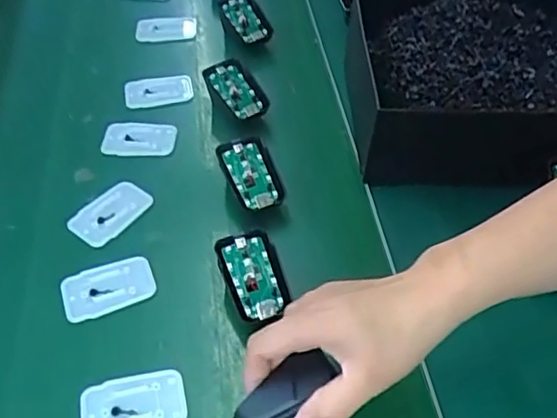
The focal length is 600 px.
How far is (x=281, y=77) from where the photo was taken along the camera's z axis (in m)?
0.65

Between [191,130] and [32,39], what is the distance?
22.3 centimetres

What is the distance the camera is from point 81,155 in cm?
60.6

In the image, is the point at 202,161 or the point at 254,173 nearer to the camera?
the point at 254,173

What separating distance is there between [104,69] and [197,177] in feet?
0.58

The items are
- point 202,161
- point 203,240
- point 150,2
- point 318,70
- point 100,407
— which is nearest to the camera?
point 100,407

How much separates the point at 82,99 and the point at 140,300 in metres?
0.25

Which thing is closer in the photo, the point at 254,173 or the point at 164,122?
the point at 254,173

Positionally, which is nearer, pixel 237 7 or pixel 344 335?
pixel 344 335

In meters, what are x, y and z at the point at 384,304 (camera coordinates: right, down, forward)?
(0.059, 0.054, 0.338)

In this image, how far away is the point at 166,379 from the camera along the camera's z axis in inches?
16.63

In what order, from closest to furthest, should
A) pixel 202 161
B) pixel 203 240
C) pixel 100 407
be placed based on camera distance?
pixel 100 407, pixel 203 240, pixel 202 161

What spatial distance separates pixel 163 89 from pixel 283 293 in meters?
0.29

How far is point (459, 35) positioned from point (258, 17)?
22.9cm

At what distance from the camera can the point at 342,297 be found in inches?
13.60

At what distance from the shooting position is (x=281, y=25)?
0.69 metres

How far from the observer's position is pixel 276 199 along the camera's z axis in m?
0.51

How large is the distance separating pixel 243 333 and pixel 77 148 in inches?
11.41

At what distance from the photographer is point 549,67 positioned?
0.55 meters

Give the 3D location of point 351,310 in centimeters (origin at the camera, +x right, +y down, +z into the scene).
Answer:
(4.1, 5.7, 33.8)

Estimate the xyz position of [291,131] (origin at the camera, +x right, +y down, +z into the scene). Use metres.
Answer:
(0.014, -0.082, 0.631)

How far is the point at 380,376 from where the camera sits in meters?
0.33

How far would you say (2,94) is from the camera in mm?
606
